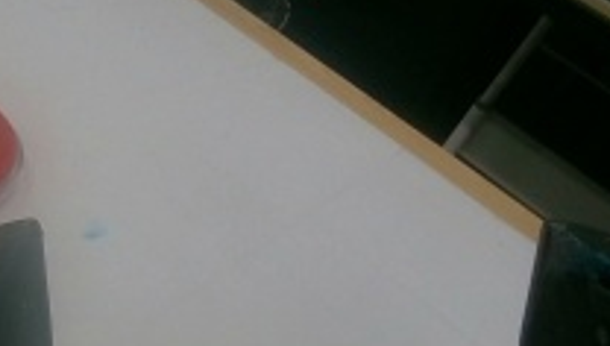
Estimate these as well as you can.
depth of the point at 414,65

approximately 72.3 inches

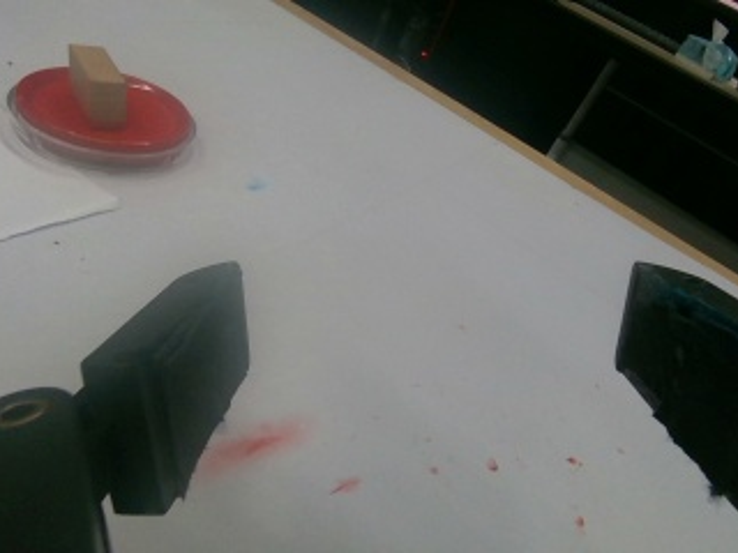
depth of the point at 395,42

approximately 73.3 inches

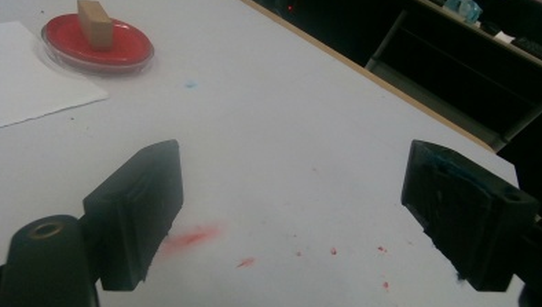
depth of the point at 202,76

approximately 11.0 inches

